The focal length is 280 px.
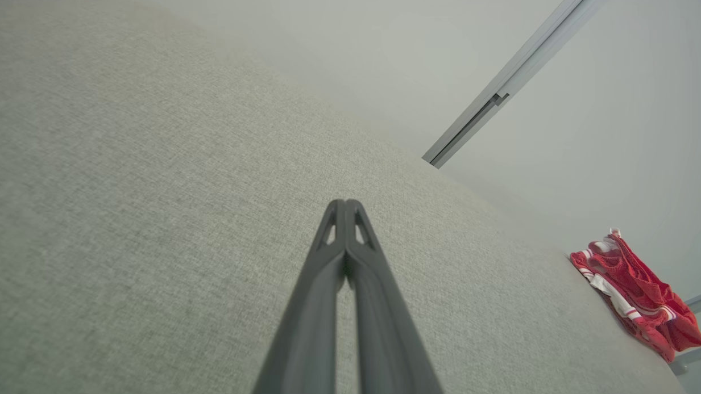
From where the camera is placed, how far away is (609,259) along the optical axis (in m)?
0.50

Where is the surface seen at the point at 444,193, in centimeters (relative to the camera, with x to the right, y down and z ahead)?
(13.5, -0.6, 39.9)

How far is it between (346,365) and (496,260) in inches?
9.72

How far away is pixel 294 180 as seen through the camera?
0.25 metres

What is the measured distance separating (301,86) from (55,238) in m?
0.35

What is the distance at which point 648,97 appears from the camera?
606 mm

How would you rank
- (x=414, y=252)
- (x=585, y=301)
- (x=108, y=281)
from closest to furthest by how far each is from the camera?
(x=108, y=281) → (x=414, y=252) → (x=585, y=301)

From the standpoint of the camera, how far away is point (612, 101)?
0.63 metres

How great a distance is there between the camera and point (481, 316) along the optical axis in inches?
10.02

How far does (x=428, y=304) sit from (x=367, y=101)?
595mm

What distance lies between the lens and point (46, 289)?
0.12 meters

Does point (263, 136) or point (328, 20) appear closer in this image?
point (263, 136)

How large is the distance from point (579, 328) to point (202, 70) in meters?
0.54

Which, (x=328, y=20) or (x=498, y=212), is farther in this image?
(x=328, y=20)

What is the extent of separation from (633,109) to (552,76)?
0.22 meters

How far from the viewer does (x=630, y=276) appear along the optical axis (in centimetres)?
45.1

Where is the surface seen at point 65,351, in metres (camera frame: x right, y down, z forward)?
(-0.117, 0.064, 0.109)

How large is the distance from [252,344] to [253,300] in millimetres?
24

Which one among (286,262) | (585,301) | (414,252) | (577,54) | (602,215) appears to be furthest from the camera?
(602,215)

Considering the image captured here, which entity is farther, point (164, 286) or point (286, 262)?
point (286, 262)

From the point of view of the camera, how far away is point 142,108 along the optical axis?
213 millimetres

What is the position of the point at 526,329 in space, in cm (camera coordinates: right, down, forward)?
(17.5, 13.2, 27.5)

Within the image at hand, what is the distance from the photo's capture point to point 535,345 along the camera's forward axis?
0.879 feet
